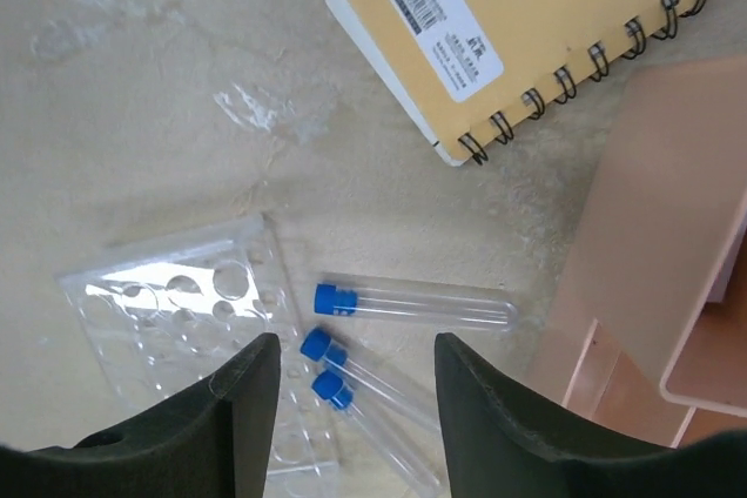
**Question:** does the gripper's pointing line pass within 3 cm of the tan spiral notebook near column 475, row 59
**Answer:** No

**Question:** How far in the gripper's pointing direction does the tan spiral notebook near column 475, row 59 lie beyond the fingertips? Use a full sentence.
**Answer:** Along the gripper's pointing direction, the tan spiral notebook near column 475, row 59 lies ahead of the fingertips by 88 mm.

